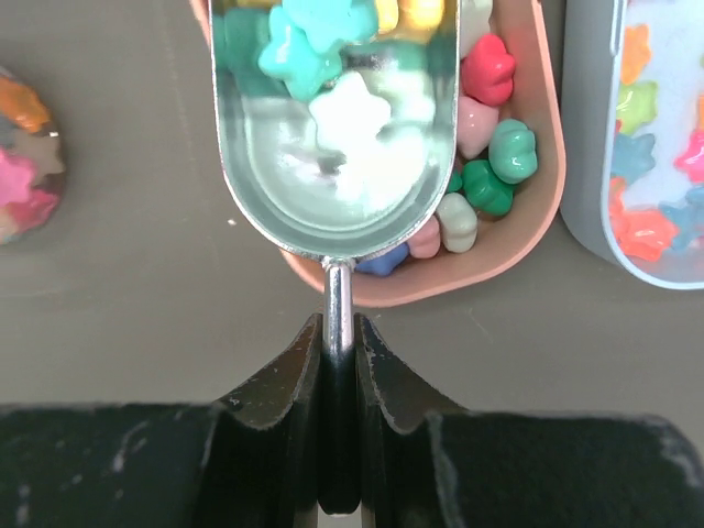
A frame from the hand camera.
Prompt: The surface at [579, 355] is how far from the camera?
A: 55 mm
B: 419 mm
C: 213 mm
D: 108 mm
Response: C

Prompt: Between the metal scoop seen at [339, 237] and the surface at [130, 254], what's closest to the camera?
A: the surface at [130, 254]
B: the metal scoop seen at [339, 237]
Response: B

Prompt: What distance separates the surface at [424, 103] from the camera?
A: 194 mm
B: 111 mm
C: 337 mm
D: 588 mm
Response: B

